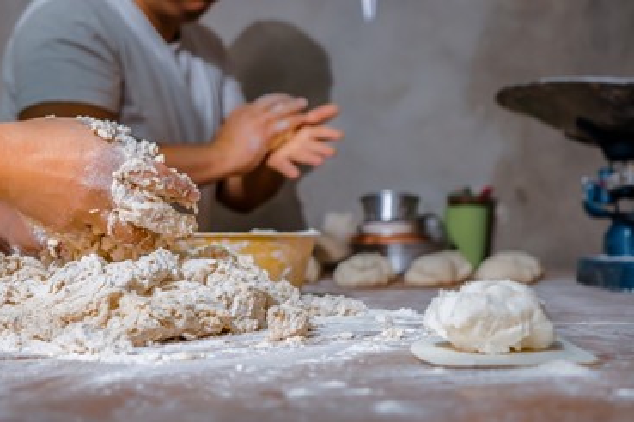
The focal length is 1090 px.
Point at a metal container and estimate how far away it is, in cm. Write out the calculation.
Location: (389, 206)
Edge pixels: (363, 206), (418, 204)
Span in pixels = √((418 − 363)² + (206 − 204)²) = 55 px
Real span ≈ 9.1 cm
Distance = focal length × real span / span in pixels = 1090 × 9.1 / 55 = 180.3 cm
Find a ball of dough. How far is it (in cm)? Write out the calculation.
Location: (490, 318)
Edge pixels: (425, 313), (550, 323)
Span in pixels = √((550 − 425)² + (323 − 313)²) = 125 px
Real span ≈ 9.5 cm
Distance = focal length × real span / span in pixels = 1090 × 9.5 / 125 = 82.8 cm
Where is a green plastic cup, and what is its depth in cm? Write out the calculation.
Location: (469, 230)
Edge pixels: (463, 204), (478, 265)
Span in pixels = √((478 − 463)² + (265 − 204)²) = 63 px
Real span ≈ 10.6 cm
Distance = focal length × real span / span in pixels = 1090 × 10.6 / 63 = 183.4 cm
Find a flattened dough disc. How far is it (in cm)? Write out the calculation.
Location: (512, 359)
Edge pixels: (411, 352), (597, 357)
Span in pixels = √((597 − 411)² + (357 − 352)²) = 186 px
Real span ≈ 14.0 cm
Distance = focal length × real span / span in pixels = 1090 × 14.0 / 186 = 82.0 cm
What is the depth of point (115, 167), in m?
0.89
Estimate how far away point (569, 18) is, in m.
1.99
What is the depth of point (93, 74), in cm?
143.7
